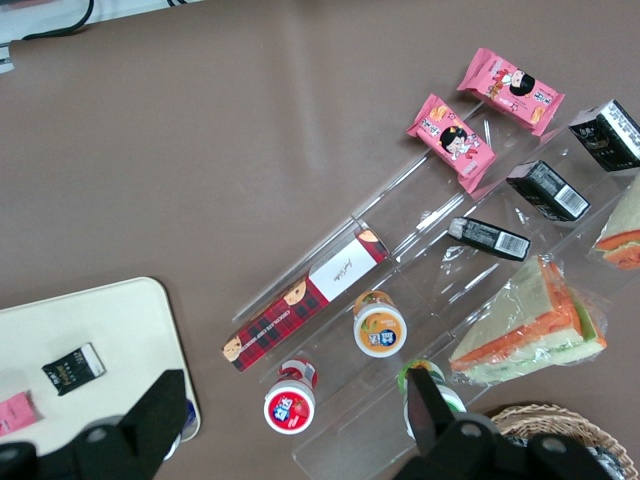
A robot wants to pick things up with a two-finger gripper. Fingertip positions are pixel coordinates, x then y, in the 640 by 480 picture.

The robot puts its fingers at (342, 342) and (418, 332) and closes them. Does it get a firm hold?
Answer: Yes

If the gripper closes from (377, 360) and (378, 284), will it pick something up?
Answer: Yes

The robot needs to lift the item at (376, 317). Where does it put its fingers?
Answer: [[345, 330], [411, 315]]

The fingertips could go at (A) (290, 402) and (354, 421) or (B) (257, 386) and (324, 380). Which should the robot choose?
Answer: B

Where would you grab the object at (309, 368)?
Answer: [[260, 387], [323, 407]]

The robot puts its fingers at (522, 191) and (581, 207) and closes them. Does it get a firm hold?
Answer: No

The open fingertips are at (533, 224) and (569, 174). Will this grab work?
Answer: Yes

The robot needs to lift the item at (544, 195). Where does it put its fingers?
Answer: [[528, 211], [567, 179]]

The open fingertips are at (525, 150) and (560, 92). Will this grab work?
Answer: No

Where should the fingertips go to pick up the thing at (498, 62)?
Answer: [[481, 122], [519, 65]]

